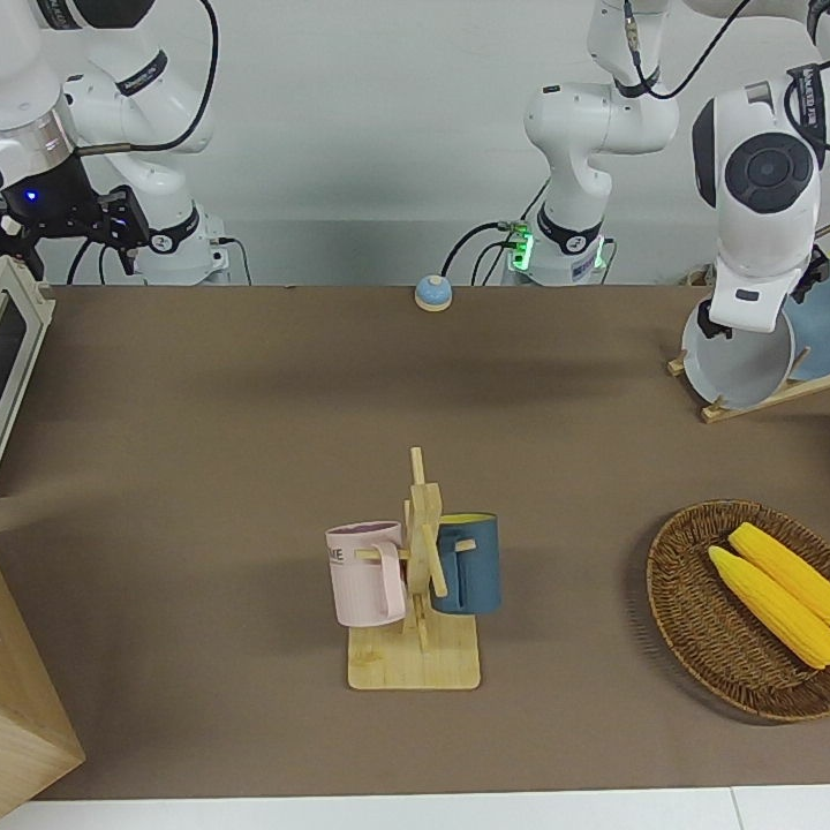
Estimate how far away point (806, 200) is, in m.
0.619
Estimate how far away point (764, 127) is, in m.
0.636
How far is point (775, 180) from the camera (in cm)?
61.7
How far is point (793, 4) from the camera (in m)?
0.728
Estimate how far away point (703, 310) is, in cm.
85.9
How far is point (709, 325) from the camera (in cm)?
86.8
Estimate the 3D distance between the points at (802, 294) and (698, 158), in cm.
29.3
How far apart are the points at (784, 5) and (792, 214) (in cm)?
28.0
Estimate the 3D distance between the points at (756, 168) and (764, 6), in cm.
26.3
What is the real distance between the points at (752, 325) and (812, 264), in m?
0.159
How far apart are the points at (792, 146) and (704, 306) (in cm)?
26.4
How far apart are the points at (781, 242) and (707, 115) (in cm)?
14.7
